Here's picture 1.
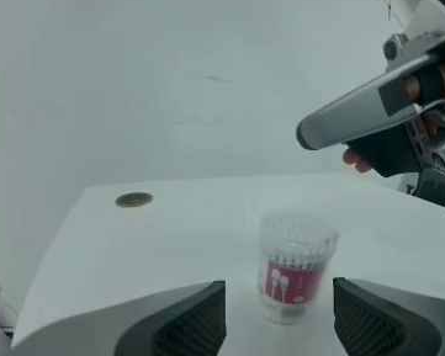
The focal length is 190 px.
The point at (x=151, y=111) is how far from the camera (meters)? 0.604
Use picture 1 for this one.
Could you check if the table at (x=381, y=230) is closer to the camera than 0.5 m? yes
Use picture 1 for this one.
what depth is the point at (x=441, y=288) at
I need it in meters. 0.101
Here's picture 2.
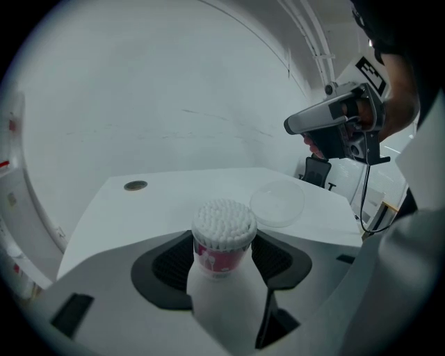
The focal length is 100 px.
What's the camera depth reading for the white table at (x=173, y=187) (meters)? 0.284
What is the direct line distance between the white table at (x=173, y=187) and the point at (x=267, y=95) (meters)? 1.179
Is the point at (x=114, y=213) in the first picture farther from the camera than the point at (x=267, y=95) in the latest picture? no
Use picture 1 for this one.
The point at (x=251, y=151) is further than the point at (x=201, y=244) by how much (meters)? 0.526
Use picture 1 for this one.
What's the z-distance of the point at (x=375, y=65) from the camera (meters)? 0.885
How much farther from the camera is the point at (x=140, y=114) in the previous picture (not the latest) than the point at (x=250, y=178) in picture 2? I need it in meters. 0.126
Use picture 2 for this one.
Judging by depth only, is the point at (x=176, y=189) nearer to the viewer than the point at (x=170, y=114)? yes
